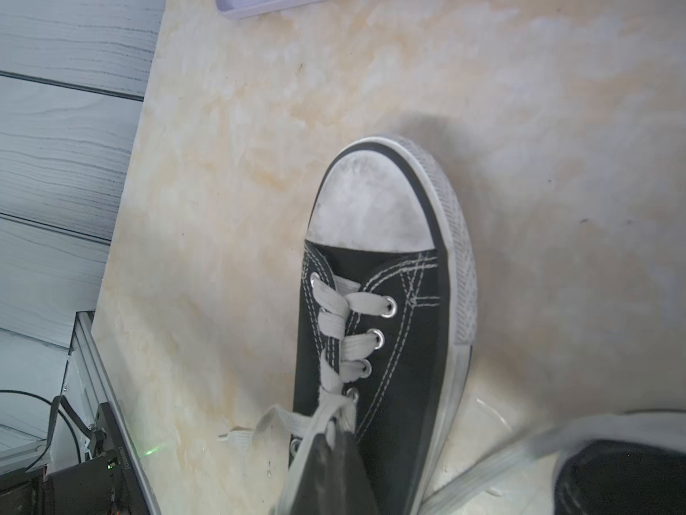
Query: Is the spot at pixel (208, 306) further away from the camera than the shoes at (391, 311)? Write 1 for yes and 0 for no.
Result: 1
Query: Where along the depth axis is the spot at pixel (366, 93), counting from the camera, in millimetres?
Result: Approximately 183 millimetres
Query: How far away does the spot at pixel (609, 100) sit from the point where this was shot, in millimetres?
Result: Approximately 116 millimetres
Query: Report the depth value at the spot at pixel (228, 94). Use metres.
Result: Approximately 0.281 metres
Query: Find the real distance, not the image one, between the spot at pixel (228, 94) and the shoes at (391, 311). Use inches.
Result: Approximately 10.4 inches
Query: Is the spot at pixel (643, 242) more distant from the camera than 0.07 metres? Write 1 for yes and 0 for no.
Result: 1
